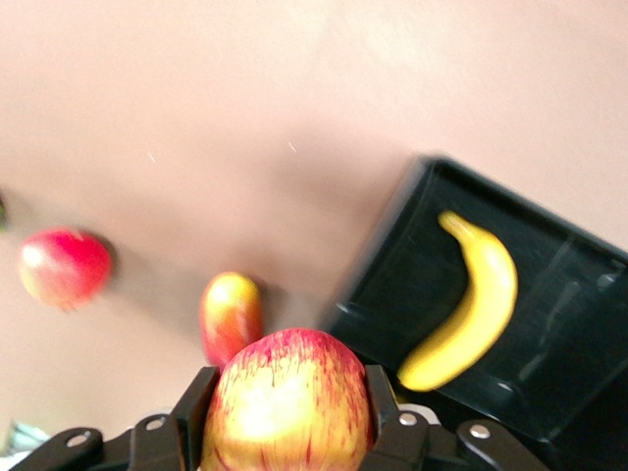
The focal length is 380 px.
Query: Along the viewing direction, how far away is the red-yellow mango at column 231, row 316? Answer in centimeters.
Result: The depth is 37.9 cm.
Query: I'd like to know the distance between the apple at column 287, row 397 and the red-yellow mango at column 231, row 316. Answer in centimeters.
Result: Just about 26.6 cm.
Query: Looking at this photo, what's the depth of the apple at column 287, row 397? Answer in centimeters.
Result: That's 12.5 cm.
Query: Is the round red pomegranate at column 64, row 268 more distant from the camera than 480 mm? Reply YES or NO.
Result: NO.
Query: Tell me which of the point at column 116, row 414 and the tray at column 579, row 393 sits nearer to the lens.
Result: The tray at column 579, row 393.
